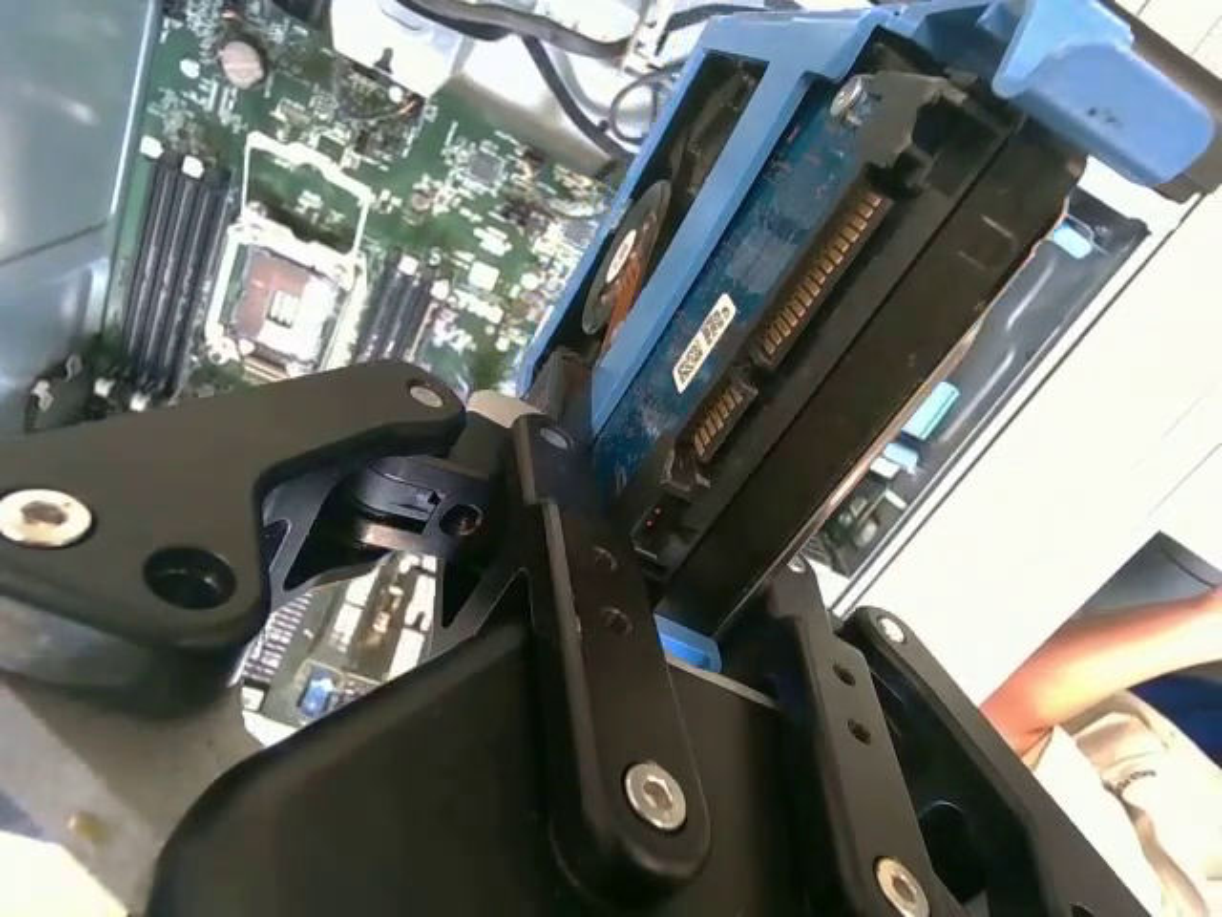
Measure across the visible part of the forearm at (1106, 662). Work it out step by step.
True span ~ 8.5 cm
Edge pixels: (1087, 620), (1120, 691)
Apparent span = sqrt((1120 - 1087)**2 + (691 - 620)**2) = 78 px
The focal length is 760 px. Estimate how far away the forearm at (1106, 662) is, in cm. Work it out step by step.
Distance from the camera = focal length * true span / apparent span = 760 * 8.5 / 78 = 82.8 cm
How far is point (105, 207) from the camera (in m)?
0.396
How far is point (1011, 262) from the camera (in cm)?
8.7
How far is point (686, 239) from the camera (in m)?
0.127
